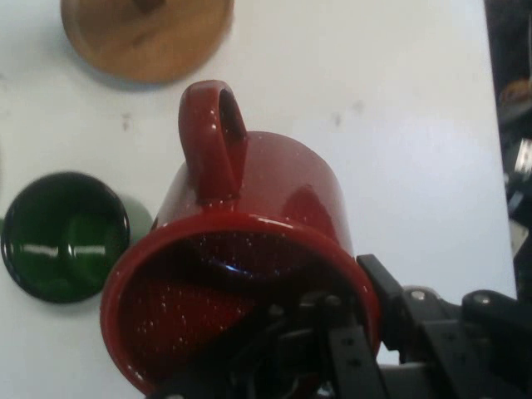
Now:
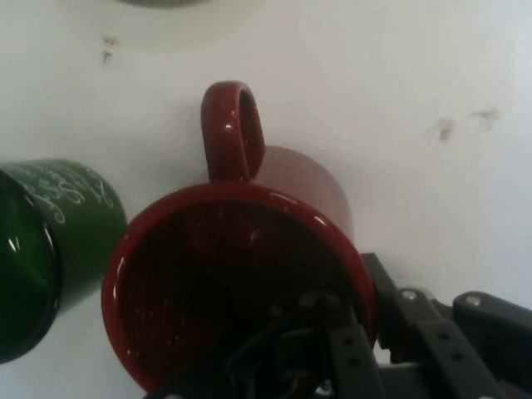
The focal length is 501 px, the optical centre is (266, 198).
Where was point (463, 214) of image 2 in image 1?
[359, 167]
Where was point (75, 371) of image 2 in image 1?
hidden
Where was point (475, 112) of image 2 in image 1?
[348, 108]
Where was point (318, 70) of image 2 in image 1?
[254, 104]
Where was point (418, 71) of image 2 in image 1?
[310, 94]
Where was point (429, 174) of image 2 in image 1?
[332, 148]
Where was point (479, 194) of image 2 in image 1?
[364, 153]
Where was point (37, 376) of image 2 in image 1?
[98, 358]
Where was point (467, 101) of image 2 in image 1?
[342, 104]
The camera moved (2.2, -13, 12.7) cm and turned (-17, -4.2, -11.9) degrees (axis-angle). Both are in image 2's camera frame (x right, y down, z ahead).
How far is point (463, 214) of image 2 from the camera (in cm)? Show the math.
Same point in image 1: (359, 167)
Lens distortion: small
With the camera's turn undone = (359, 167) rotated by (17, 4.2, 11.9) degrees = (425, 36)
Shift in y = 36 - 214 = -178 px
Pixels from centre = 36 - 198 = -162 px
Depth = (focal length * move down - pixels from centre * move ahead) / shift = (501 * (-13) - (-162) * 12.7) / (-178) = (-6513 - (-2057.4)) / (-178) = -4455.6 / (-178) = 25.0 cm
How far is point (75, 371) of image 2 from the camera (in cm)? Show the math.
Same point in image 1: hidden, so can't triangulate
Estimated depth: about 29.8 cm
